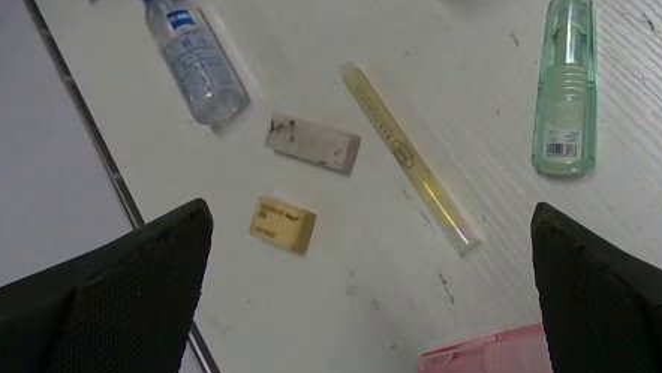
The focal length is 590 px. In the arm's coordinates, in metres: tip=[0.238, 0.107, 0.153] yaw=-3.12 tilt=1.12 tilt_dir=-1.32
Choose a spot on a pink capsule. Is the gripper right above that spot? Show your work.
Pink capsule: at (492, 364)
Going straight down, the gripper lands at: (509, 236)
Gap right in the image ≈ -0.006 m
Gap up in the image ≈ -0.058 m
Image right, in the arm's axes = (cos(yaw), sin(yaw)) = (cos(-3.12), sin(-3.12)) = (-1.000, -0.022)
Image up, in the arm's axes = (-sin(yaw), cos(yaw)) = (0.022, -1.000)
Move = gap right × image right + gap up × image up = -0.006 × (-1.000, -0.022) + (-0.058) × (0.022, -1.000) = (0.005, 0.058) m
Goal = tip + move = (0.238, 0.107) + (0.005, 0.058) = (0.243, 0.165) m
Distance to move = √(0.005² + 0.058²) = 0.058 m
Lined up (within 0.02 m)? 0.058 ≥ 0.02, so no
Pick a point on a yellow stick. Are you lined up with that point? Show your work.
Yellow stick: at (409, 159)
Going straight down, the gripper lands at: (509, 236)
Gap right in the image ≈ -0.047 m
Gap up in the image ≈ 0.038 m
Image right, in the arm's axes = (cos(yaw), sin(yaw)) = (cos(-3.12), sin(-3.12)) = (-1.000, -0.022)
Image up, in the arm's axes = (-sin(yaw), cos(yaw)) = (0.022, -1.000)
Move = gap right × image right + gap up × image up = -0.047 × (-1.000, -0.022) + 0.038 × (0.022, -1.000) = (0.048, -0.037) m
Goal = tip + move = (0.238, 0.107) + (0.048, -0.037) = (0.286, 0.070) m
Distance to move = √(0.048² + (-0.037)²) = 0.061 m
Lined up (within 0.02 m)? 0.061 ≥ 0.02, so no
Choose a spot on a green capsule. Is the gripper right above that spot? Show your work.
Green capsule: at (566, 83)
Going straight down, the gripper lands at: (509, 236)
Gap right in the image ≈ 0.032 m
Gap up in the image ≈ 0.066 m
Image right, in the arm's axes = (cos(yaw), sin(yaw)) = (cos(-3.12), sin(-3.12)) = (-1.000, -0.022)
Image up, in the arm's axes = (-sin(yaw), cos(yaw)) = (0.022, -1.000)
Move = gap right × image right + gap up × image up = 0.032 × (-1.000, -0.022) + 0.066 × (0.022, -1.000) = (-0.031, -0.067) m
Goal = tip + move = (0.238, 0.107) + (-0.031, -0.067) = (0.207, 0.040) m
Distance to move = √((-0.031)² + (-0.067)²) = 0.074 m
Lined up (within 0.02 m)? 0.074 ≥ 0.02, so no
